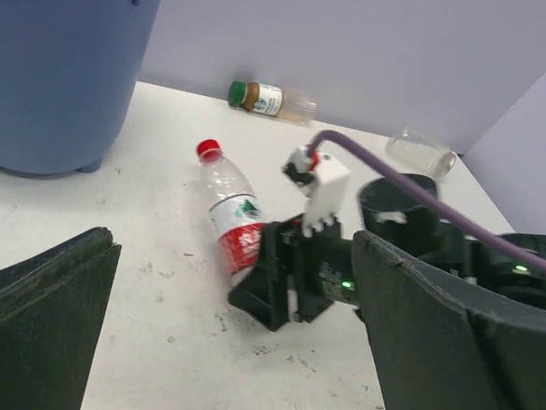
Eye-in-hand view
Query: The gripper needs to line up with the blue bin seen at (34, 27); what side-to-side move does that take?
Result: Left: 17.1 centimetres.
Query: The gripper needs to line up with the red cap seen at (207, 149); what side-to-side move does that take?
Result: Left: 4.7 centimetres.
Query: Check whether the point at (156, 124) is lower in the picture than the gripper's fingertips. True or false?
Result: False.
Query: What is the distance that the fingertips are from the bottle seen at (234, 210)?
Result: Approximately 30.4 centimetres.
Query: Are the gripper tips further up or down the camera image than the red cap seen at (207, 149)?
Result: Down.
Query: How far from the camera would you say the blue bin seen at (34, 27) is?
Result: Approximately 32.9 centimetres.
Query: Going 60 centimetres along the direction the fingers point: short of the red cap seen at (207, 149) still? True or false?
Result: False.
